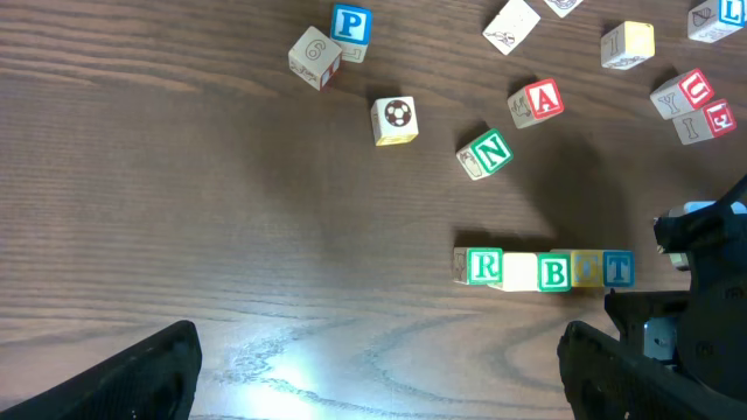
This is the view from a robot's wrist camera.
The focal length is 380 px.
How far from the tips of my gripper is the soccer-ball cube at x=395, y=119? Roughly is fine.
roughly 23 centimeters

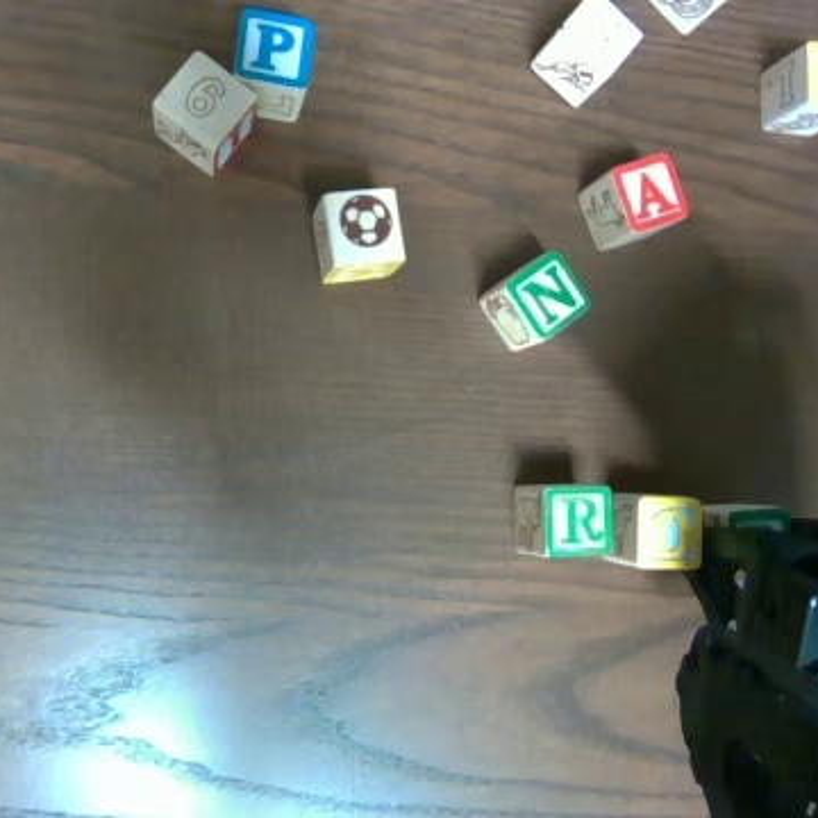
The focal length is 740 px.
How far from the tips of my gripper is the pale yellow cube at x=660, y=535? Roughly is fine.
roughly 26 centimeters

